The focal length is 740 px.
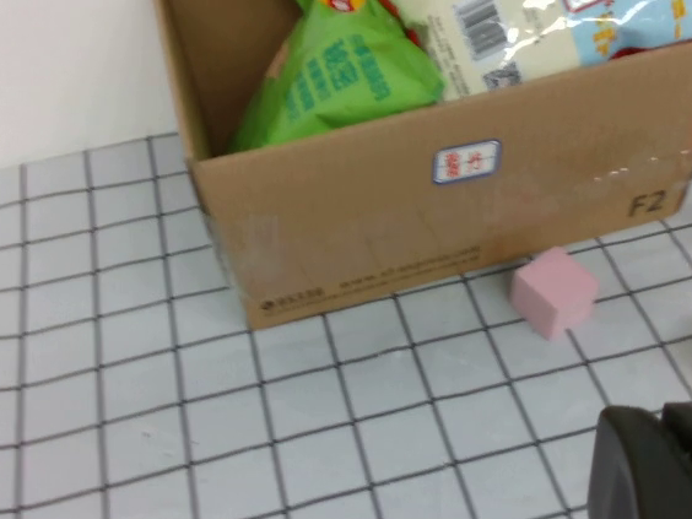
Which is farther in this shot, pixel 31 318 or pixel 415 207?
pixel 31 318

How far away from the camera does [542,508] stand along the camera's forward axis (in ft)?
1.278

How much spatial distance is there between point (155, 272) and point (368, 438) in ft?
0.635

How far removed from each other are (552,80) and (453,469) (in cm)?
21.3

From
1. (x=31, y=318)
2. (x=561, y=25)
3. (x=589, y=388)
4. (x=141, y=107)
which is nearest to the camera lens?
(x=561, y=25)

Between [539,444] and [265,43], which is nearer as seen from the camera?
[539,444]

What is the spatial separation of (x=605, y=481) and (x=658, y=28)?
0.322 m

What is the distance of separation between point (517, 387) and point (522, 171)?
0.416ft

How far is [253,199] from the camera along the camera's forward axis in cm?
37.7

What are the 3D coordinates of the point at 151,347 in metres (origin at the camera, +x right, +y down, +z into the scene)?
(-0.123, 0.056, 0.474)

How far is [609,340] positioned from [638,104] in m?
0.142

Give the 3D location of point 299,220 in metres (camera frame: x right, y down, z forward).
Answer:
(-0.025, -0.021, 0.397)

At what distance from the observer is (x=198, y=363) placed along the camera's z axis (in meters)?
0.464

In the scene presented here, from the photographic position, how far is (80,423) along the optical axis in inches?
17.47

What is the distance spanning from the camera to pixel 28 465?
1.410 feet

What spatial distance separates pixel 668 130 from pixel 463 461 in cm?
22.2

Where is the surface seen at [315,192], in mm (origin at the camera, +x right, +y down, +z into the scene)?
(-16, -35, 384)

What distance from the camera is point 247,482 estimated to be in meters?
0.412

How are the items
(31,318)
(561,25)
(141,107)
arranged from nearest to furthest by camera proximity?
(561,25)
(31,318)
(141,107)

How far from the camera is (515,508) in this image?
39.1cm

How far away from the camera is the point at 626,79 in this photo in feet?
1.256

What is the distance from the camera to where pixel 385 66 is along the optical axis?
38.2 cm
